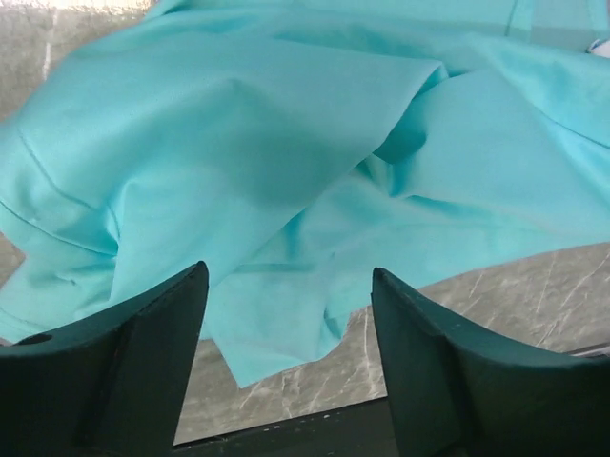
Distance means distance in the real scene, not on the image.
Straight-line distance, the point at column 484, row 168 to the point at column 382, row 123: 7.4 centimeters.
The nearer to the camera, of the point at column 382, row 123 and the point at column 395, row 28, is the point at column 382, row 123.
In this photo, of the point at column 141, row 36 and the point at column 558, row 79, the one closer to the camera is the point at column 141, row 36.
